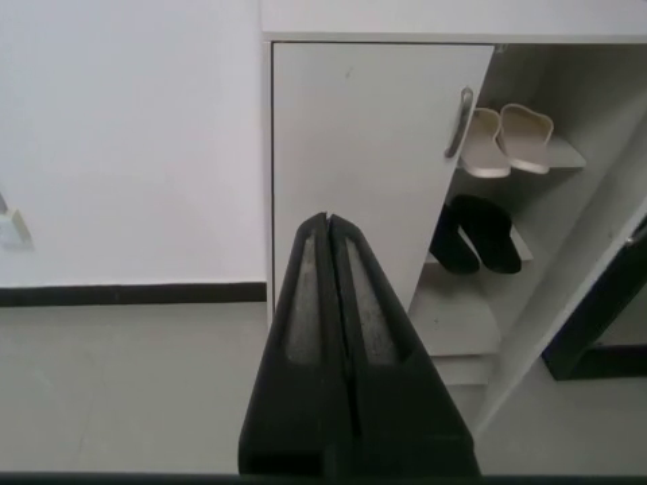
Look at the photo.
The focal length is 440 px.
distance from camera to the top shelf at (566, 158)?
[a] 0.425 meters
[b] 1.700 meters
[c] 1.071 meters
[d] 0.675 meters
[d] 0.675 meters
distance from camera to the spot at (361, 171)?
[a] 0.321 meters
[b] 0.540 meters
[b] 0.540 meters
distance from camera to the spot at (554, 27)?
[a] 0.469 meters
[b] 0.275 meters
[a] 0.469 meters
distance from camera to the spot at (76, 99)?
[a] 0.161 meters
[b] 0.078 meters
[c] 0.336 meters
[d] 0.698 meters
[d] 0.698 meters
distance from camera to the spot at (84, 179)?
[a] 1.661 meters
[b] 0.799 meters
[b] 0.799 meters
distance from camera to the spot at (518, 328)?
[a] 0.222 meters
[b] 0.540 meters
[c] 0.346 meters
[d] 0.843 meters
[d] 0.843 meters
